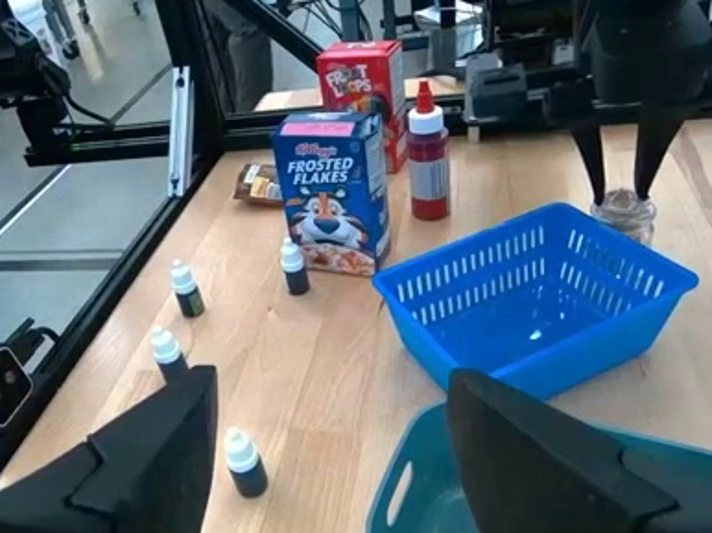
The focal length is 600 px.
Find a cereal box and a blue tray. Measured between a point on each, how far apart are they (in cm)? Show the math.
Cereal box: pixel (329, 144), depth ≈ 42.6 cm
Blue tray: pixel (541, 297), depth ≈ 42.5 cm
Offset in the image plane ≈ 18.6 cm
Depth offset = 42.6 − 42.5 = 0.1 cm
Total distance = √(offset in the image plane² + depth offset²) = √(18.6² + 0.1²) = 18.6 cm
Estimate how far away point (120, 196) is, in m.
2.69
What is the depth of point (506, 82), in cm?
38.4
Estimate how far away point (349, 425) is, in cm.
37.0
